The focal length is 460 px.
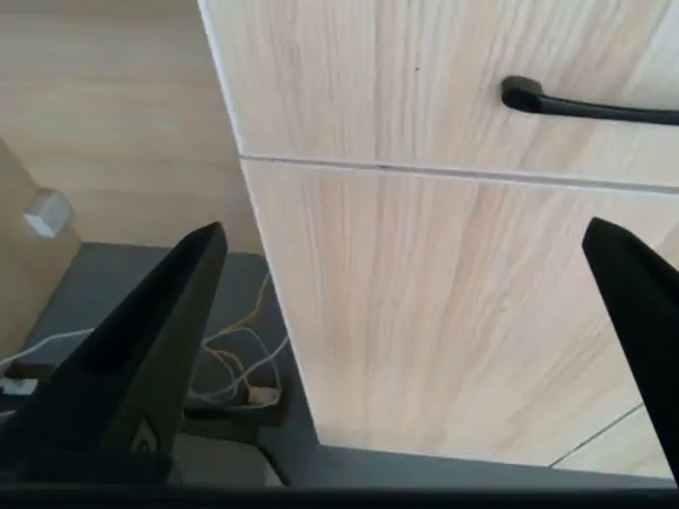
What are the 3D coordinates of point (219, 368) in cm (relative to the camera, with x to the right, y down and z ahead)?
(-26.6, 25.9, 107.3)

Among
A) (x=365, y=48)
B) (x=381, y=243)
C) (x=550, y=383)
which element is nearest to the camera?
(x=365, y=48)

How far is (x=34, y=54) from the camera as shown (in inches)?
33.04

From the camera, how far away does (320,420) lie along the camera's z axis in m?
0.829

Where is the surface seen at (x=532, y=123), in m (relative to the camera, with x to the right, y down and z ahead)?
(0.119, -0.080, 0.274)

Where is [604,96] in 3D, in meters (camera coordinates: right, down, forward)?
(0.155, -0.092, 0.256)

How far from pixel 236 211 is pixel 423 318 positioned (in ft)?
2.364

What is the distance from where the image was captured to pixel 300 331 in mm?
547

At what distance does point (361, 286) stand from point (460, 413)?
0.431 m

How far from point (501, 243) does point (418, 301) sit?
11.9cm

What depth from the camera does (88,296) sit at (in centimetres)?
117.1

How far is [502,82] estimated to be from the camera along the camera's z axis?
25.2cm

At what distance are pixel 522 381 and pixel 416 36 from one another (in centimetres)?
53.7

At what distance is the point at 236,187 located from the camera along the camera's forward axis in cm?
104.8

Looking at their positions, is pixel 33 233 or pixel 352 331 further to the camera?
pixel 33 233

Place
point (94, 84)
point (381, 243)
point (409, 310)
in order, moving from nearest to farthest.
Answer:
point (381, 243) → point (409, 310) → point (94, 84)

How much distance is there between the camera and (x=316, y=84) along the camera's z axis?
0.263 metres

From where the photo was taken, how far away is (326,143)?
0.299 metres

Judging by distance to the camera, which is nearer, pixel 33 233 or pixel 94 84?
pixel 94 84

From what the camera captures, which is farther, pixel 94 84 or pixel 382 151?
pixel 94 84

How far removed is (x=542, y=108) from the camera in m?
0.247

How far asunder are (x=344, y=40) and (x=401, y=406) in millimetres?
632

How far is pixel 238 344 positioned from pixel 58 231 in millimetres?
538
